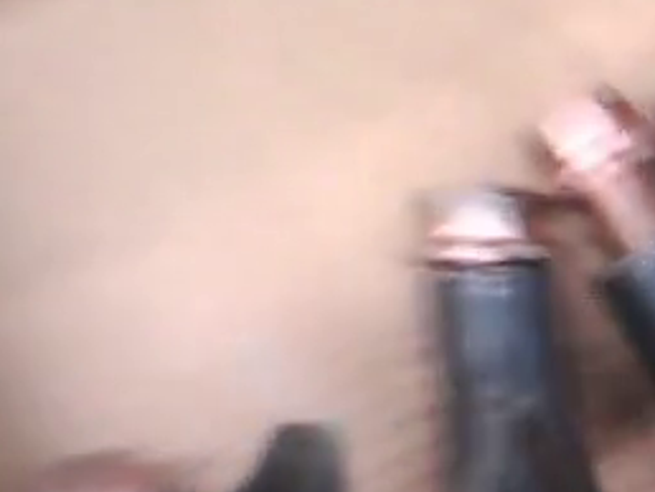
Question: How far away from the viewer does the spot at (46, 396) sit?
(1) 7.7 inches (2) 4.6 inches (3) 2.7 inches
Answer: 1

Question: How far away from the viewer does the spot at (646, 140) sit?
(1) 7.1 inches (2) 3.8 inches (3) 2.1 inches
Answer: 1

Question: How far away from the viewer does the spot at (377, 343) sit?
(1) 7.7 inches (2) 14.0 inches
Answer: 1

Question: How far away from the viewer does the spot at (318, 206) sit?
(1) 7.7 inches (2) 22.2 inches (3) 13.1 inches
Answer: 1

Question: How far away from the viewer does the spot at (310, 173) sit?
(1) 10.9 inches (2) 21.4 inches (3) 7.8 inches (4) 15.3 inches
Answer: 3

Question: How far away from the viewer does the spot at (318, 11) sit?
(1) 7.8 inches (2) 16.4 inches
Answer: 1

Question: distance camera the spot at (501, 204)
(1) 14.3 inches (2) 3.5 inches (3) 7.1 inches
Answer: 3

